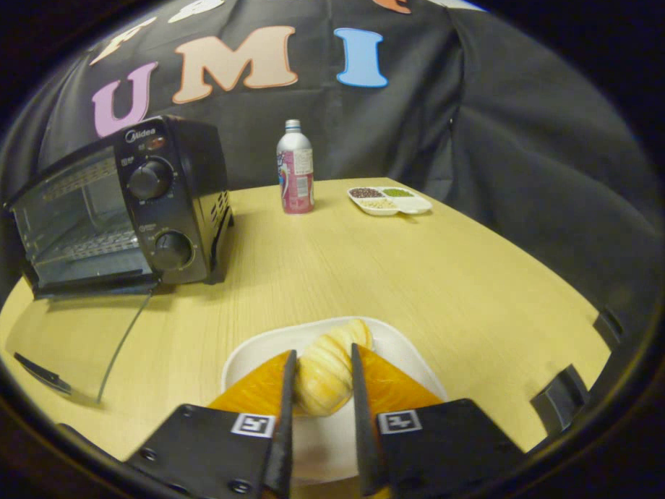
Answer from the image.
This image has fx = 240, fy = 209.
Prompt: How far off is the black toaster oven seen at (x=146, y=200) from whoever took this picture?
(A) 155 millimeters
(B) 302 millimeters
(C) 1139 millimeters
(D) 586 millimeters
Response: A

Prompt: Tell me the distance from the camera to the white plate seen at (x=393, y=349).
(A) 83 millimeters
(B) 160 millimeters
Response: B

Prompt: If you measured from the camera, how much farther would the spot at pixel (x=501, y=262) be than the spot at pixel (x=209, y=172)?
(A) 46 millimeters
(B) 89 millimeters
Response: A

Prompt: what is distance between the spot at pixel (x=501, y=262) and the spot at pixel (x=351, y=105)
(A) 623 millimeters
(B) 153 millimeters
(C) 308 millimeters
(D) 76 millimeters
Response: A

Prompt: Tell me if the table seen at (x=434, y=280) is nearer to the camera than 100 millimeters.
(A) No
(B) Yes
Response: A

